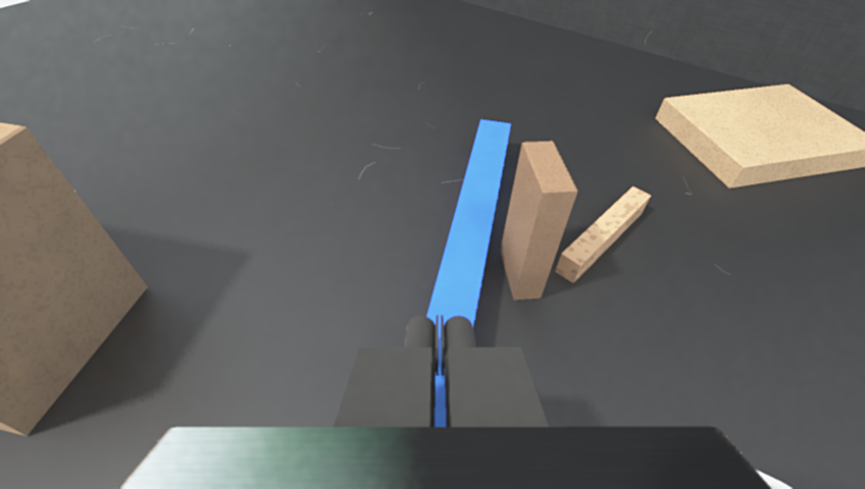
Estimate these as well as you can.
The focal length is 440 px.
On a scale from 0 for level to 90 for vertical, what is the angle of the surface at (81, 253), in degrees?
90 deg
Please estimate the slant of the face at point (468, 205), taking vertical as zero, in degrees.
90 deg
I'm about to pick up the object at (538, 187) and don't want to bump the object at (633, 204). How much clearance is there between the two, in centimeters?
1.2 cm
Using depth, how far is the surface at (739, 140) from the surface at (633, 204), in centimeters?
10.2 cm
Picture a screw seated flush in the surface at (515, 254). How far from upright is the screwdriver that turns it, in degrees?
90 deg
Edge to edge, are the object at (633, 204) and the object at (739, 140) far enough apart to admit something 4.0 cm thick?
Yes
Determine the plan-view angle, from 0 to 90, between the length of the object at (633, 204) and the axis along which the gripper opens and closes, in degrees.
46 deg
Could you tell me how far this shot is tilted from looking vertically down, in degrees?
43 deg
